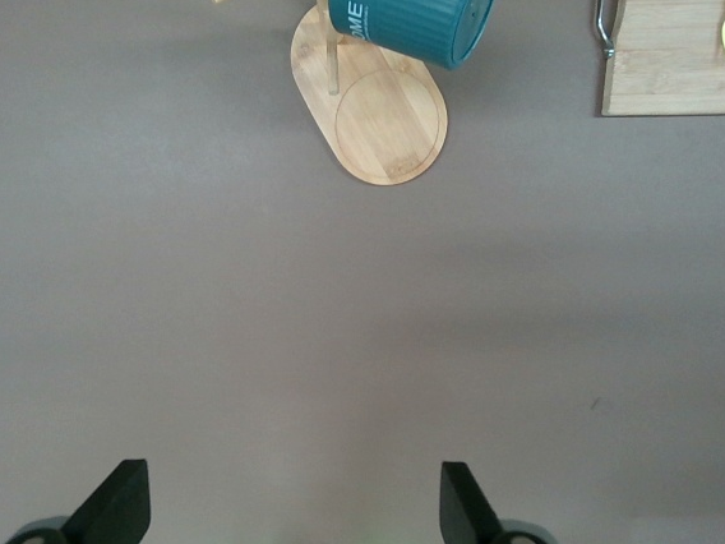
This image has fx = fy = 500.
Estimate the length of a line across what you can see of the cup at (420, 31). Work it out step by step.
Physical span ≈ 10.8 cm
Edges: (338, 31), (483, 31)
Span in the image = 483 − 338 = 145 px
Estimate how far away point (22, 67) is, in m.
0.578
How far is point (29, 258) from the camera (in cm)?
62.8
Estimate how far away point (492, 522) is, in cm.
11.6
